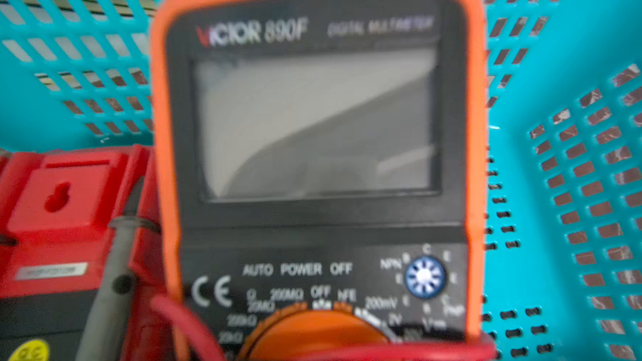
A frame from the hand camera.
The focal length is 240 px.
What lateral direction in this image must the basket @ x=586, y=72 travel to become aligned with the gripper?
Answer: Left
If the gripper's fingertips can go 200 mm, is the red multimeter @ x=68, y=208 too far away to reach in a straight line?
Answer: No
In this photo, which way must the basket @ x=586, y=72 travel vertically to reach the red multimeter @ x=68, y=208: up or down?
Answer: Down
